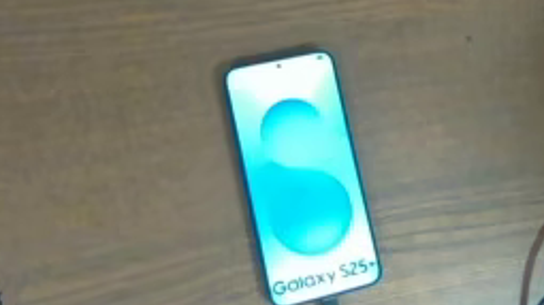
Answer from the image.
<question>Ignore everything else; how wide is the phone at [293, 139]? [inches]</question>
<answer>3.0 in.</answer>
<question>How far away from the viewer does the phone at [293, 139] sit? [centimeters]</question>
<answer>45.9 cm.</answer>
